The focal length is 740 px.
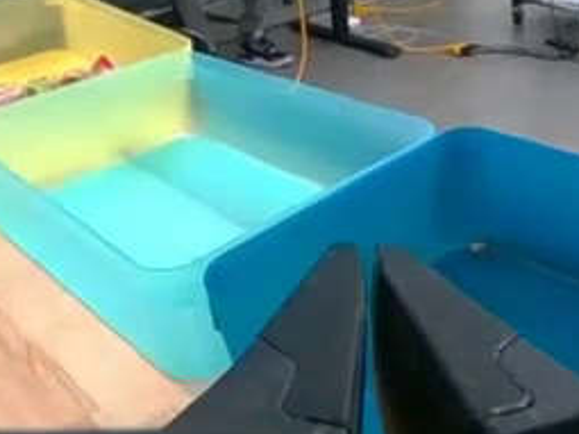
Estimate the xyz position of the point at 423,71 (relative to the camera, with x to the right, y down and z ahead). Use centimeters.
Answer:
(55.4, -60.3, 300.9)

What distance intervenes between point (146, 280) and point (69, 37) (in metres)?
0.51

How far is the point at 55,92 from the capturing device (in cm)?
49.8

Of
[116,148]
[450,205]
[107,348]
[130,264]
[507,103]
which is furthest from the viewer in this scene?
[507,103]

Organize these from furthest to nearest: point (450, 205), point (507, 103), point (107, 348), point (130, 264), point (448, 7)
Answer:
point (448, 7)
point (507, 103)
point (450, 205)
point (107, 348)
point (130, 264)

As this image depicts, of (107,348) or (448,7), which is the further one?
(448,7)

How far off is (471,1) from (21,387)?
3.88m

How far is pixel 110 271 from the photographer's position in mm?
340

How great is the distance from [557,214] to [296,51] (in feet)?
9.99

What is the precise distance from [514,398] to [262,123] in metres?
0.47

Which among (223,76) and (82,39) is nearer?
(223,76)

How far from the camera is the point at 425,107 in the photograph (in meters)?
2.67

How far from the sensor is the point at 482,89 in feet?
9.17

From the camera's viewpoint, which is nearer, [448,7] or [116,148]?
[116,148]

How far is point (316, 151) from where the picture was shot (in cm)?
49.2

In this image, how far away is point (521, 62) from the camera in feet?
9.91

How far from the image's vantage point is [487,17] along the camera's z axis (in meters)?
3.57

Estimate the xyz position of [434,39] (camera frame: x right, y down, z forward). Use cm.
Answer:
(65.9, -80.4, 328.3)

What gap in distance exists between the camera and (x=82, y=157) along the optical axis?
0.53 m

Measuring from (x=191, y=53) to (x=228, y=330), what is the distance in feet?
1.01

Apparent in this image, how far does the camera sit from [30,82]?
0.62 m

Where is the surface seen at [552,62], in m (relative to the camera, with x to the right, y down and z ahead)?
(1.090, -0.640, 2.996)
